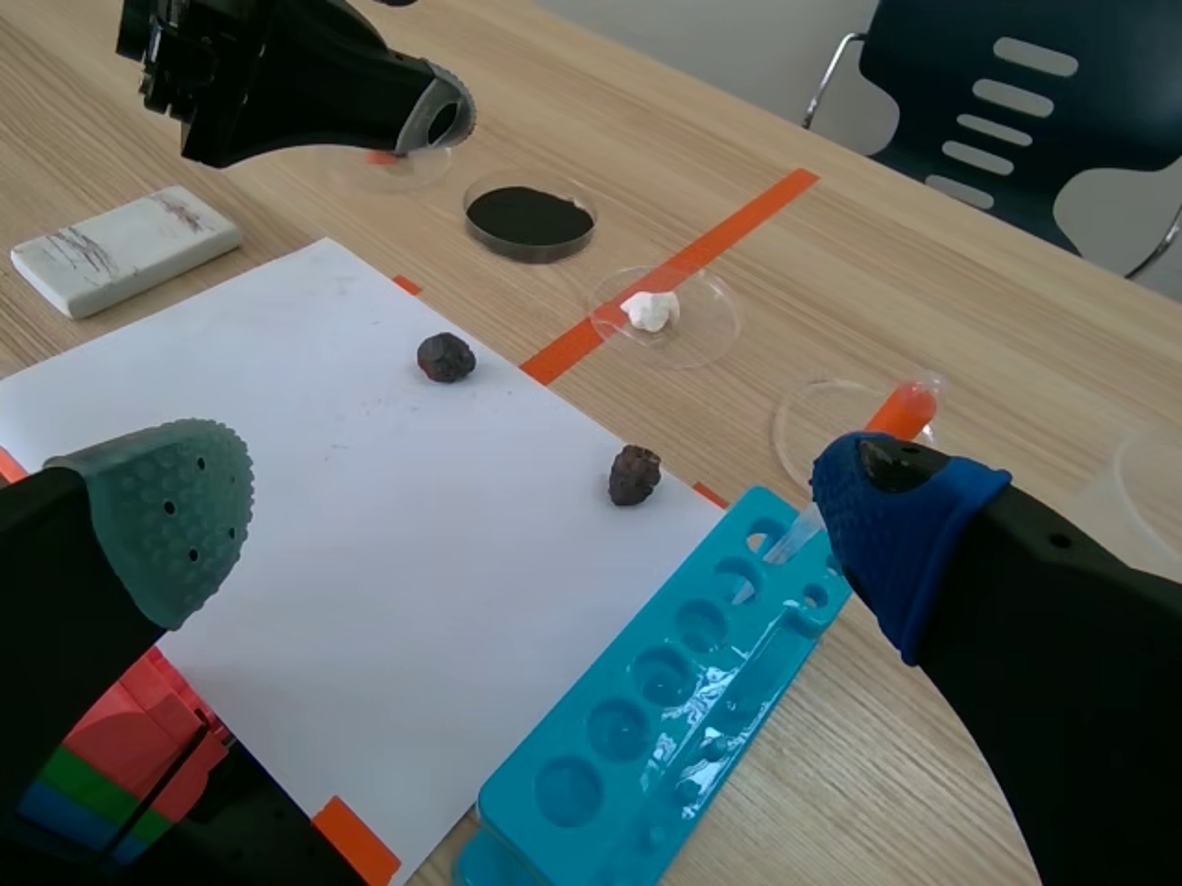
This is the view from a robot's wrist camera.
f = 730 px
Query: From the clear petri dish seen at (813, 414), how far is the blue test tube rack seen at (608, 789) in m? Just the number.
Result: 0.258
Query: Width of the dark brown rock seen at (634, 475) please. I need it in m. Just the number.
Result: 0.024
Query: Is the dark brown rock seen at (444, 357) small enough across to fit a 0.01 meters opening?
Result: no
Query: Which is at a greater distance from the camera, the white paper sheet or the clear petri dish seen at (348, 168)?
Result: clear petri dish
